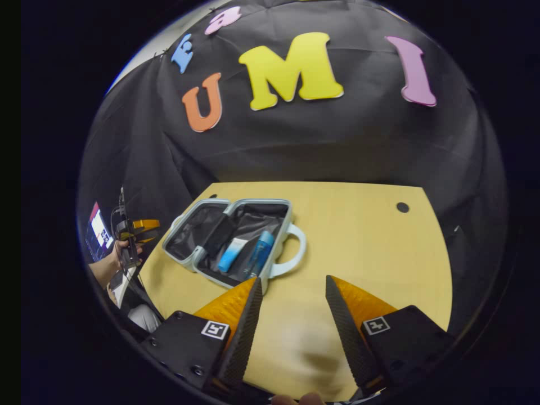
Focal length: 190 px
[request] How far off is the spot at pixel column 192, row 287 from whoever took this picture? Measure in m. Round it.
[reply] Approximately 0.49 m.
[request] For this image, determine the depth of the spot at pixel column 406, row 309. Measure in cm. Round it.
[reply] It's about 6 cm away.
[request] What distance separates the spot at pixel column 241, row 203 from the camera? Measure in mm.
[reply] Looks like 654 mm.
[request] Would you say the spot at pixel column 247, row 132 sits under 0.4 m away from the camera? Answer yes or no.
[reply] no
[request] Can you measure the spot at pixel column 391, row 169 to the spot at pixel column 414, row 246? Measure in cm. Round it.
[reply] Approximately 39 cm.
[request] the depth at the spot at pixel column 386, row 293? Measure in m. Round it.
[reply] 0.31 m or so.
